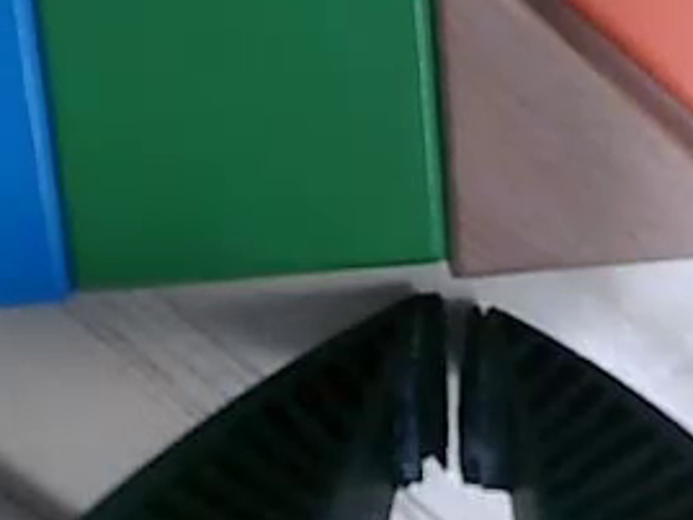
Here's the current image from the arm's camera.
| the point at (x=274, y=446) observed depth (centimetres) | 10.5 |
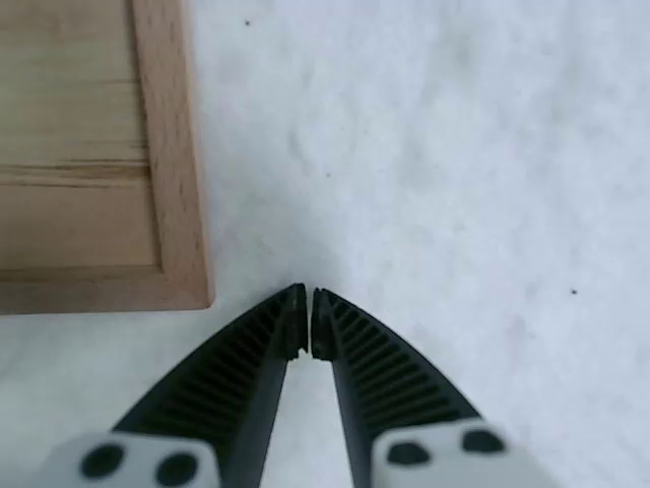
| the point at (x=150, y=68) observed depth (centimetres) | 10.2 |
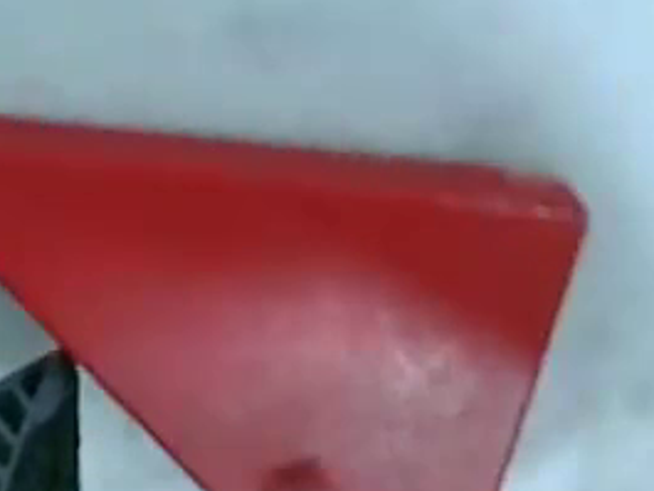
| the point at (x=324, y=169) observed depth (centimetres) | 10.9 |
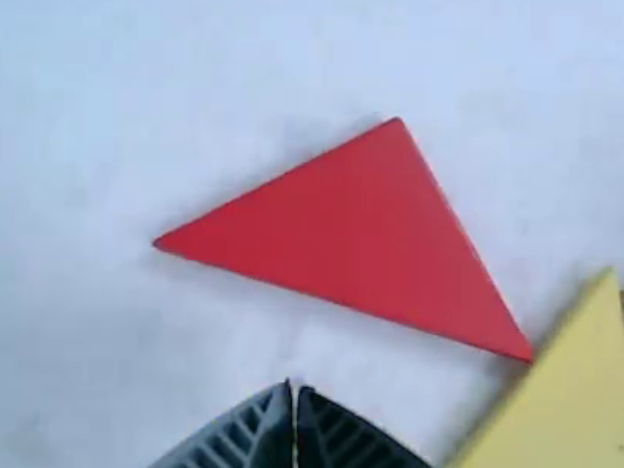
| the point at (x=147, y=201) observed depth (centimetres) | 17.5 |
